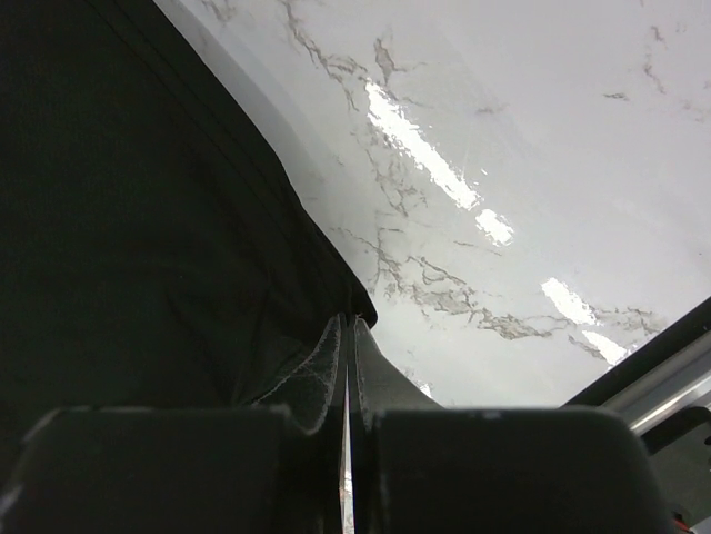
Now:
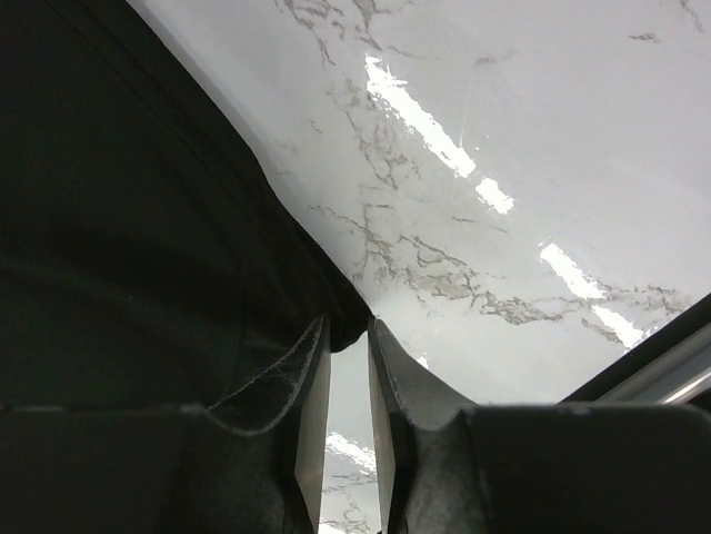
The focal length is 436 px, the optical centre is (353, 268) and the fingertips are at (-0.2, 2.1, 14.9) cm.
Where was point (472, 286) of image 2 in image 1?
[471, 303]
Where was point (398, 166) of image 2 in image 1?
[408, 196]
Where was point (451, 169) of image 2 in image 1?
[454, 200]
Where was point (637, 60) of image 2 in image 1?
[611, 114]
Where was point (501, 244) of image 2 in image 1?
[497, 266]
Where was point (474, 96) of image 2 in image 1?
[475, 139]
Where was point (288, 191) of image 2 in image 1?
[313, 214]
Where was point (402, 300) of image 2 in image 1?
[408, 313]
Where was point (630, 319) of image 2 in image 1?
[612, 338]
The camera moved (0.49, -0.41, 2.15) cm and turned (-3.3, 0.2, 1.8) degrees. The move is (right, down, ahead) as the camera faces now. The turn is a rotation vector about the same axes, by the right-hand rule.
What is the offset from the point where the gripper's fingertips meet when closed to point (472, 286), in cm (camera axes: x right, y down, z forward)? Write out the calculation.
Same point in image 1: (471, 303)
Lens distortion: small
Without the rotation = (471, 303) rotated by (3.3, -0.2, -1.8) degrees = (470, 274)
Disparity in y = 274 - 286 = -12 px
Pixels from centre = 274 - 268 = 6 px
Depth = (focal length · move down - pixels from centre · move ahead) / disparity = (436 · (-0.41) - 6 · 2.15) / (-12) = (-178.76 - 12.9) / (-12) = -191.66 / (-12) = 16.0 cm
Right of the camera = (x - centre x) · depth / focal length = (472 - 353) · 16.0 / 436 = 4.4 cm
Down from the camera = (y - centre y) · depth / focal length = (286 - 268) · 16.0 / 436 = 0.7 cm
Offset = (right, down, depth) - fingertips = (4.4, 0.7, 16.0) - (-0.2, 2.1, 14.9) = (4.6, -1.4, 1.1) cm
Between the fingers? no
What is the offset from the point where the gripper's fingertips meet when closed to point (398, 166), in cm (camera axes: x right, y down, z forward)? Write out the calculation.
Same point in image 1: (408, 196)
Lens distortion: small
Without the rotation = (408, 196) rotated by (3.3, -0.2, -1.8) degrees = (404, 168)
Disparity in x = 404 - 398 = 6 px, too small to triangulate
Estimated depth ≈ 13.8 cm
Right of the camera = (x - centre x) · depth / focal length = (398 - 353) · 13.8 / 436 = 1.4 cm
Down from the camera = (y - centre y) · depth / focal length = (166 - 268) · 13.8 / 436 = -3.2 cm
Offset = (right, down, depth) - fingertips = (1.4, -3.2, 13.8) - (-0.2, 2.1, 14.9) = (1.6, -5.3, -1.1) cm
Between the fingers? no
